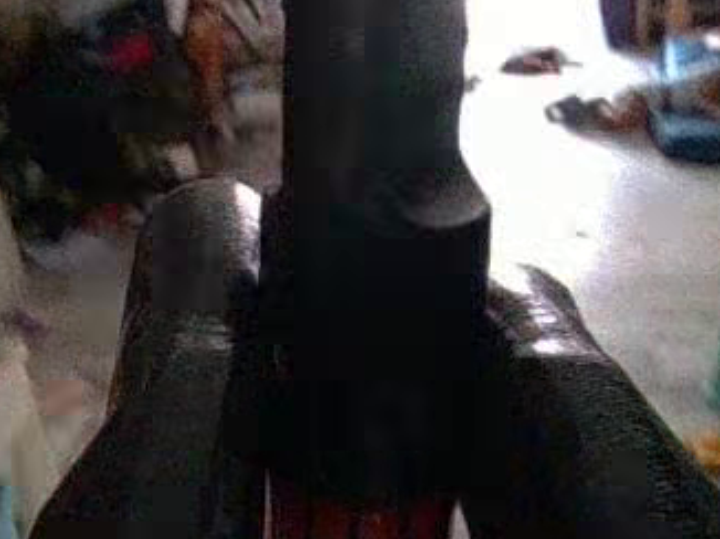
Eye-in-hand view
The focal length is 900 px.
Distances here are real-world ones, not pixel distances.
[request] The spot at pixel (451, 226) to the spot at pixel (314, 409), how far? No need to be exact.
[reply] approximately 0.02 m
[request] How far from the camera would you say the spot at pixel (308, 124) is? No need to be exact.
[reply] approximately 0.08 m
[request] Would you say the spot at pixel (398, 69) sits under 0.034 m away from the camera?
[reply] no
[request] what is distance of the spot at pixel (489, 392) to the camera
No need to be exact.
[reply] approximately 0.09 m
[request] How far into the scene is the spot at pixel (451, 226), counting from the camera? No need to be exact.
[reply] approximately 0.08 m
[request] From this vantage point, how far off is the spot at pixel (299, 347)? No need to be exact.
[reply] approximately 0.08 m
